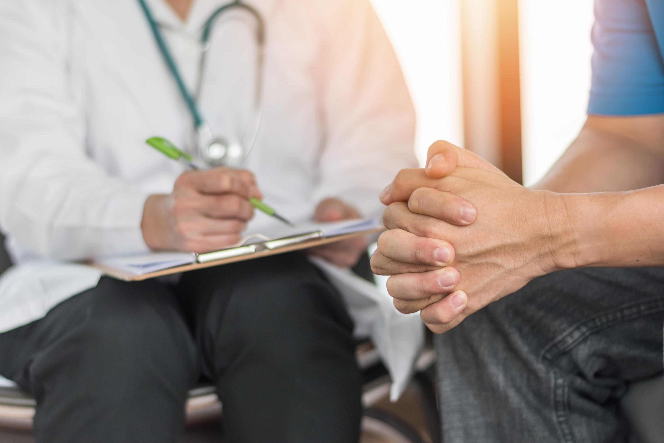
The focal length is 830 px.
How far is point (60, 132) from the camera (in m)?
0.792
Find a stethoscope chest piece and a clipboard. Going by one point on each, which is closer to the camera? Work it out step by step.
Stethoscope chest piece: at (219, 149), depth ≈ 81.7 cm
Clipboard: at (237, 254), depth ≈ 61.9 cm
Depths: 61.9 < 81.7
Answer: clipboard
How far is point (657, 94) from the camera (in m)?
0.688
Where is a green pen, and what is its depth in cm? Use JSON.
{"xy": [193, 165], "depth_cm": 72.9}
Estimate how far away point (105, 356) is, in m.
0.627
